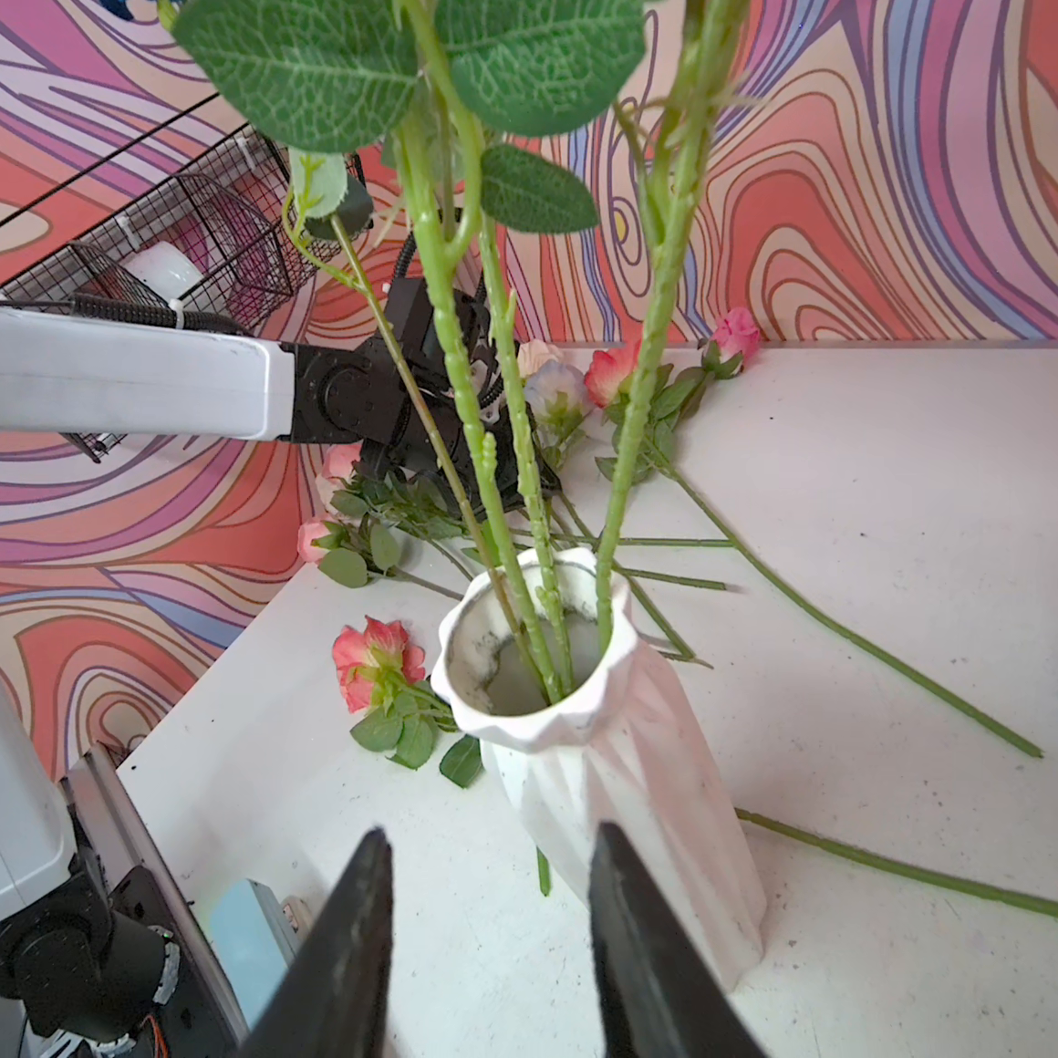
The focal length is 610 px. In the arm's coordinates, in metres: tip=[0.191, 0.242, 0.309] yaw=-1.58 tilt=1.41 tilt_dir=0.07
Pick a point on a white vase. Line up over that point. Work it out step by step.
White vase: pixel (598, 759)
Where the gripper would land: below the image
Error right in the image: about 0.003 m
Error up in the image: about 0.062 m
Image right, in the arm's axes = (cos(yaw), sin(yaw)) = (cos(-1.58), sin(-1.58)) = (-0.009, -1.000)
Image up, in the arm's axes = (-sin(yaw), cos(yaw)) = (1.000, -0.009)
Move = error right * image right + error up * image up = 0.003 * (-0.009, -1.000) + 0.062 * (1.000, -0.009) = (0.062, -0.004) m
New position = tip + move = (0.191, 0.242) + (0.062, -0.004) = (0.253, 0.238) m
Length of the move = sqrt(0.062^2 + (-0.004)^2) = 0.062 m
Already lined up (within 0.02 m)? 0.062 >= 0.02, so no
